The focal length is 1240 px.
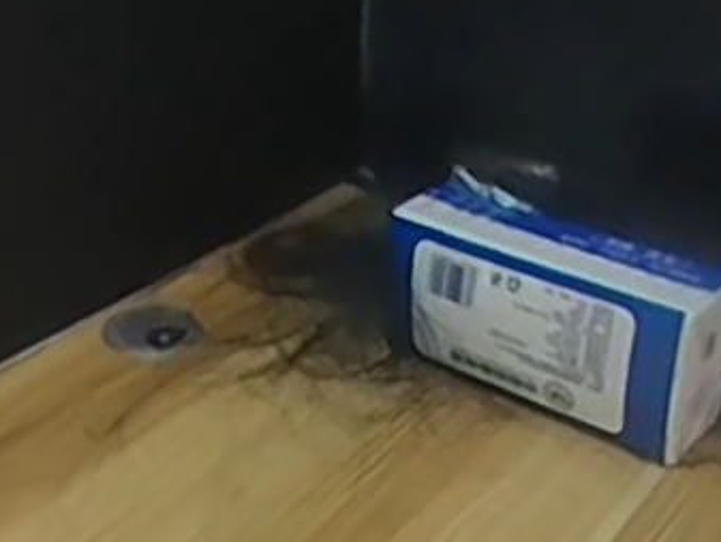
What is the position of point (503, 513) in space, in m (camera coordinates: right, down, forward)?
(0.067, 0.114, 0.591)

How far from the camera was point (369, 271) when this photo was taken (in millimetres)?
790

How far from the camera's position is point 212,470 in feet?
2.069

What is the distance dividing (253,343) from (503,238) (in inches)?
6.38

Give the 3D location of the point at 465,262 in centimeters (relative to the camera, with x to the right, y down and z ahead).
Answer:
(5.5, -0.4, 66.7)

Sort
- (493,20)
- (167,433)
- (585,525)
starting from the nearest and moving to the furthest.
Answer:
(585,525), (167,433), (493,20)

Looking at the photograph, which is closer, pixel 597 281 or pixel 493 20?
pixel 597 281

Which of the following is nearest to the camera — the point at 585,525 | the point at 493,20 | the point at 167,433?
the point at 585,525

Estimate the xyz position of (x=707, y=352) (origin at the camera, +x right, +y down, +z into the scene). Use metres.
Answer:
(0.167, 0.040, 0.624)

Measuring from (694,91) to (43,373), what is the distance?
1.234 feet

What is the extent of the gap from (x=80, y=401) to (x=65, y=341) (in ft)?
0.199

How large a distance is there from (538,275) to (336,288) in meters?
0.190

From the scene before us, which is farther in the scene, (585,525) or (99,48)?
(99,48)

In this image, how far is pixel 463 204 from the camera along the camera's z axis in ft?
2.315

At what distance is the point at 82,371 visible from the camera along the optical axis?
70.0 centimetres

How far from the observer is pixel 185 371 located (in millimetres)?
703

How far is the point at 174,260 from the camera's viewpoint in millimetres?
837

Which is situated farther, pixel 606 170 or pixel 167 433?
pixel 606 170

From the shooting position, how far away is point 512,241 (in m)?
0.665

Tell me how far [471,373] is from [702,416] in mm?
124

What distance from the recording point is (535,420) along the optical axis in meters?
0.668

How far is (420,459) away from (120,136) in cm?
31.2

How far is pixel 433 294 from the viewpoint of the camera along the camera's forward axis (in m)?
0.689
